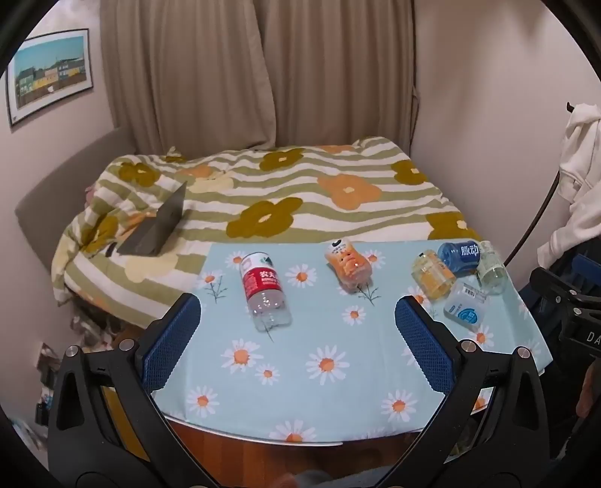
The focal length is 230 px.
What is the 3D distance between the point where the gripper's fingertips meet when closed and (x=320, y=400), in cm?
24.5

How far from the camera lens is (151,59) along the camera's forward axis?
0.985m

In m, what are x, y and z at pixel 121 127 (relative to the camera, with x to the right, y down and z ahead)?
(-1.337, -0.775, 1.232)

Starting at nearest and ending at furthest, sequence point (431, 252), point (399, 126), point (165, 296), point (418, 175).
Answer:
1. point (431, 252)
2. point (165, 296)
3. point (418, 175)
4. point (399, 126)

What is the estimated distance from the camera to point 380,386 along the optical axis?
0.267m

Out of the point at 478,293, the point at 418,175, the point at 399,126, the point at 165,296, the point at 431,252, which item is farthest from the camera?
the point at 399,126

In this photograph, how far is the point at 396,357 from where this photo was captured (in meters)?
0.300

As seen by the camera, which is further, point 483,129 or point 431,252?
point 483,129

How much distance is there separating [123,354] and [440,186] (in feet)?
4.744

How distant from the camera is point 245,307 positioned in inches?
15.44

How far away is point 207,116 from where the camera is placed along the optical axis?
1.349m

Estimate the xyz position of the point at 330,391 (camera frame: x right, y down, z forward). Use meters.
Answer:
(0.046, 0.231, 0.271)

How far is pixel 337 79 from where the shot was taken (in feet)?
4.141

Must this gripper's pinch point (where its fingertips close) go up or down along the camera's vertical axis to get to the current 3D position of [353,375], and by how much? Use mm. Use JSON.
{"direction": "down", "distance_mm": 181}

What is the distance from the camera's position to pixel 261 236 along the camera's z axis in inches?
31.54

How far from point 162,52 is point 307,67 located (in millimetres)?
996

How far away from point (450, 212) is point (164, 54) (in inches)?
72.71

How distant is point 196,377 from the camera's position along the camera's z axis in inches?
11.16

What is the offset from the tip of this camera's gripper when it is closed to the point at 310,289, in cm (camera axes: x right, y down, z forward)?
(2.3, 7.5, 28.9)

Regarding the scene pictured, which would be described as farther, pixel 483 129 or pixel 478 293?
pixel 483 129

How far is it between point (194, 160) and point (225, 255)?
1232mm

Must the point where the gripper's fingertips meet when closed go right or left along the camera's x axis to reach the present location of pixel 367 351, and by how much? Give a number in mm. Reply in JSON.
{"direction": "right", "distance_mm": 109}

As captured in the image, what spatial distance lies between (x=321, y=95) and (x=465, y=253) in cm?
135.8

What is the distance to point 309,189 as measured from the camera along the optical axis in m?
0.968

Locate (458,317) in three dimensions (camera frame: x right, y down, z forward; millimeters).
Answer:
(297, 162, 334)

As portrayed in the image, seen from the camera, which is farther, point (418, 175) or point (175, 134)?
point (175, 134)

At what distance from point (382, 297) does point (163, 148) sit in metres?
1.793
